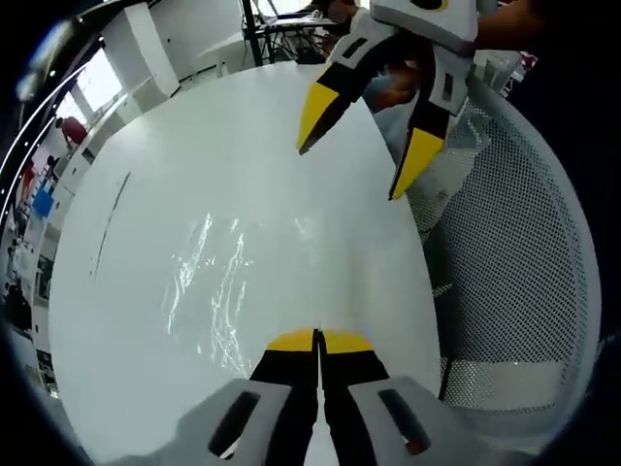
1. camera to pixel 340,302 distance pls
Roughly 7.7 inches.
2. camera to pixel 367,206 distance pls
Roughly 9.5 inches.
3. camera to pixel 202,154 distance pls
Roughly 12.7 inches.
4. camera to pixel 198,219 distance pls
Roughly 10.1 inches.
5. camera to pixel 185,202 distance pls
Roughly 10.8 inches.
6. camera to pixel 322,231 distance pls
Roughly 9.1 inches.
